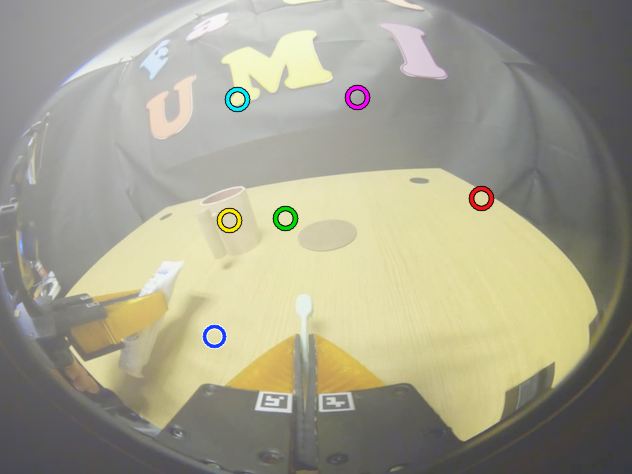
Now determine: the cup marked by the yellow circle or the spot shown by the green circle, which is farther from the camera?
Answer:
The spot shown by the green circle is farther.
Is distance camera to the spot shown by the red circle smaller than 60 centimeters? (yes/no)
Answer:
Yes.
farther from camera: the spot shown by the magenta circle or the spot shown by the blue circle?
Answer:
The spot shown by the magenta circle lies farther out.
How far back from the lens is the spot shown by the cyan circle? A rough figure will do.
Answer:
Close to 55 centimeters.
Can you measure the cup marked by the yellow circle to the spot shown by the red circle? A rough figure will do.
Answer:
50 centimeters
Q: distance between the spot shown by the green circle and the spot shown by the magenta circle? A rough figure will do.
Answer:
I'd say 49 centimeters.
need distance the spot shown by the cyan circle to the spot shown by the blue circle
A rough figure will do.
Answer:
~78 centimeters
